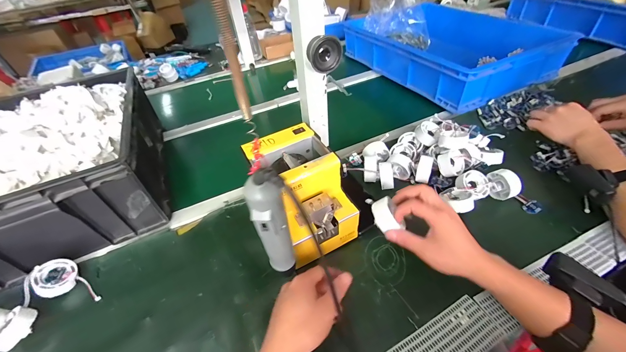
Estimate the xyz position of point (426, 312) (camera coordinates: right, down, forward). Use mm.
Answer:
(160, 193, 373)

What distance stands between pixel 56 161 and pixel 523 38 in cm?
118.2

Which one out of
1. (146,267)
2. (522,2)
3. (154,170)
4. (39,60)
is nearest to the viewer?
(146,267)

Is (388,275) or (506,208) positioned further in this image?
(506,208)

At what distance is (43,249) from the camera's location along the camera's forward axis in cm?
44.3

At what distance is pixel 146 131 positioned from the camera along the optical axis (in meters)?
0.645

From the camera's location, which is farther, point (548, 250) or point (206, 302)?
point (548, 250)

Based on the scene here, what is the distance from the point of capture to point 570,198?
0.494 m

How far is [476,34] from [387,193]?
2.536ft

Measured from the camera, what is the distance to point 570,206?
0.496 m

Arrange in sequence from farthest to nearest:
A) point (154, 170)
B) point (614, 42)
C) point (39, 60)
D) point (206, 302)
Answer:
point (39, 60), point (614, 42), point (154, 170), point (206, 302)

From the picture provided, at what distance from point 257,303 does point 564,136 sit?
667 mm

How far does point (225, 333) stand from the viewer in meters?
0.374

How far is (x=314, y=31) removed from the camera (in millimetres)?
403

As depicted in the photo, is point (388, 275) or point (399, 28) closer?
point (388, 275)

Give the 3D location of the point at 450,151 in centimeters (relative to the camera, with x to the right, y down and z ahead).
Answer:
(27.0, -4.8, 51.6)

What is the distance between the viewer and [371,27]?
1016mm

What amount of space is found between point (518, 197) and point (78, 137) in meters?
0.846

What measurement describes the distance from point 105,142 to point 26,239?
19.5cm

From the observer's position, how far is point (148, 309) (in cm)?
41.3

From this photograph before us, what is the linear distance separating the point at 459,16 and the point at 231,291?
1.123 m

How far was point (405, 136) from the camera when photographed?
0.601 meters

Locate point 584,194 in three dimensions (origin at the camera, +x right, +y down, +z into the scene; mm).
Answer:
(478, 33, 464)
